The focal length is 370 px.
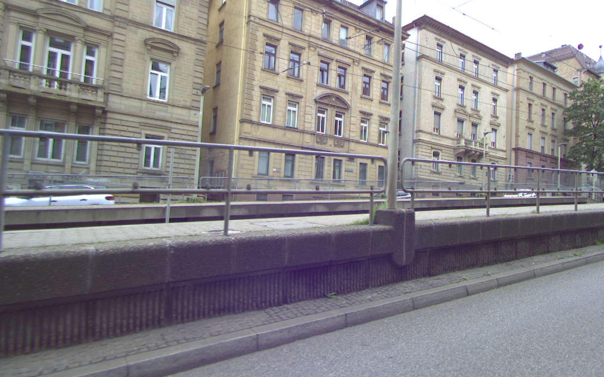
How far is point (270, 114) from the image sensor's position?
82.0 feet

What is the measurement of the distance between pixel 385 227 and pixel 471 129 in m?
37.5

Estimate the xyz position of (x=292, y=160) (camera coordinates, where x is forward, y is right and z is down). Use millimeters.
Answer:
(25970, -692, -1947)

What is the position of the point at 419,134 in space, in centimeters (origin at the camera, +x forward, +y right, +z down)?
(3309, 1081, -477)

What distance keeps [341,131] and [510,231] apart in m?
22.5

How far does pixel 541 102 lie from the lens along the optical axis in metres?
45.5

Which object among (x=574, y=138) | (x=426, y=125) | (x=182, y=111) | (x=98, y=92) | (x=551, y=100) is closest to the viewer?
(x=98, y=92)

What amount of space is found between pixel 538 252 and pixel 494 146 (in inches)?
1469

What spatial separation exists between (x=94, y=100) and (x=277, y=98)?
11.1 metres

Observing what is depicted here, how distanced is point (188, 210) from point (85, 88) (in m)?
11.8

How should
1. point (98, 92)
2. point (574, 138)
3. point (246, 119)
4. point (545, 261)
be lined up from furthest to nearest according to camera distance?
point (574, 138), point (246, 119), point (98, 92), point (545, 261)

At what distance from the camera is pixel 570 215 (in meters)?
7.77

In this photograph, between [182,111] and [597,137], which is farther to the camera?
[597,137]

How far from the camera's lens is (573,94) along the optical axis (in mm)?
44468

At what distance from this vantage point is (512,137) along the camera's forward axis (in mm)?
42492

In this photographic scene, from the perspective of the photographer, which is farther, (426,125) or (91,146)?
(426,125)

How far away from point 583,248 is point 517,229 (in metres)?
2.09

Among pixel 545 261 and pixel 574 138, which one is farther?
pixel 574 138

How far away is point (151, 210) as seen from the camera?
1073 cm

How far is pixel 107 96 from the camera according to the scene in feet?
64.6

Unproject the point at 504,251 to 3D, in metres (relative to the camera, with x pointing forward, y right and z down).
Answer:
(6.45, 3.61, 1.08)

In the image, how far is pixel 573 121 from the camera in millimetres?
48016

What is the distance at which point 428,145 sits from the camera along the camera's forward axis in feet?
111
